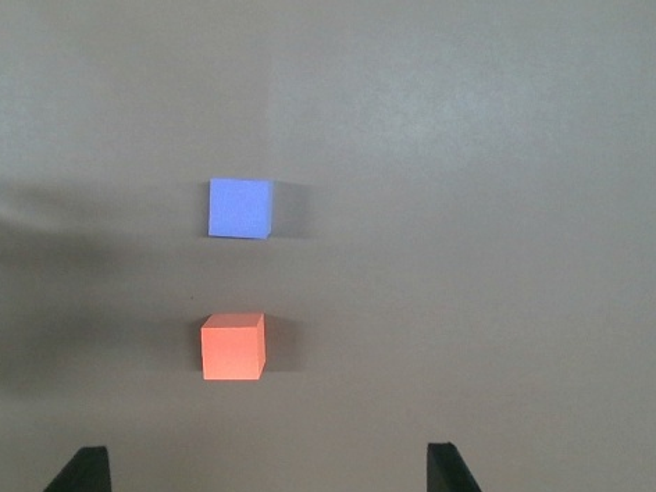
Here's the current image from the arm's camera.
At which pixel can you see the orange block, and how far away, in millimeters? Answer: (232, 348), 586 millimeters
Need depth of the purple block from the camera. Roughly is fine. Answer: 563 millimeters
